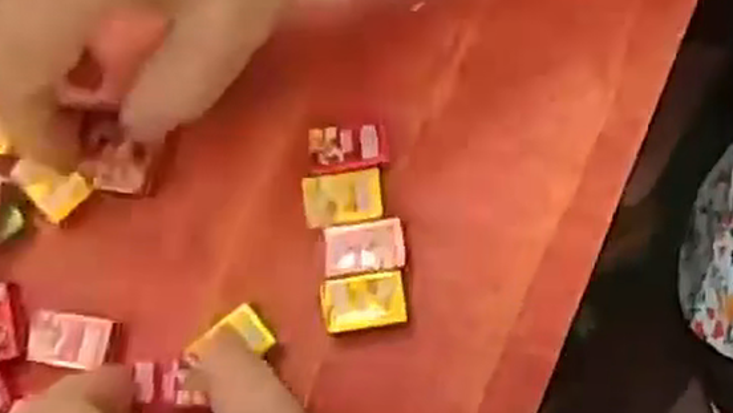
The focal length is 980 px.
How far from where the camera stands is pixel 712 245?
386 mm

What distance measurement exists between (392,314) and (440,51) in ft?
0.307

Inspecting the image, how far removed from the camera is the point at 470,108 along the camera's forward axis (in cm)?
33.1

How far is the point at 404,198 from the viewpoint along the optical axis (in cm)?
32.4

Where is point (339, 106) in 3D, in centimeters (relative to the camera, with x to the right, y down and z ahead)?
(-0.8, -3.3, 33.7)

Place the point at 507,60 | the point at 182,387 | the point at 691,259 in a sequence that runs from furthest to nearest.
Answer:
the point at 691,259 > the point at 507,60 > the point at 182,387

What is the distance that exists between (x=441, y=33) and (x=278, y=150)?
6.9cm

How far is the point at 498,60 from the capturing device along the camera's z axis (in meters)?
0.334

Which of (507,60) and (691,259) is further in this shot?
(691,259)

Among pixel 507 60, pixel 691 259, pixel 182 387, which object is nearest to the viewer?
pixel 182 387

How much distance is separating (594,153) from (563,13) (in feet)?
0.169

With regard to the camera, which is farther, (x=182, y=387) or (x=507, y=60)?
(x=507, y=60)

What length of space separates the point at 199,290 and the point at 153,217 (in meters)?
0.031

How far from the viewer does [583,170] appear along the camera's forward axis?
318 mm

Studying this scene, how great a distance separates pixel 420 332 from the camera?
1.034 feet

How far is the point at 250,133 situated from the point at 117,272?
0.205 ft

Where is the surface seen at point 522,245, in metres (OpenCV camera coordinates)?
(0.051, 0.013, 0.316)

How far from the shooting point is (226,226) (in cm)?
33.5

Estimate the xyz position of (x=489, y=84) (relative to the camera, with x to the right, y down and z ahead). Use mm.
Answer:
(42, -42, 333)

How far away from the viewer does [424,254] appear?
31.9 cm

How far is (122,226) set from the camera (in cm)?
34.4

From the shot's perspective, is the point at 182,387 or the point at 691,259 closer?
the point at 182,387
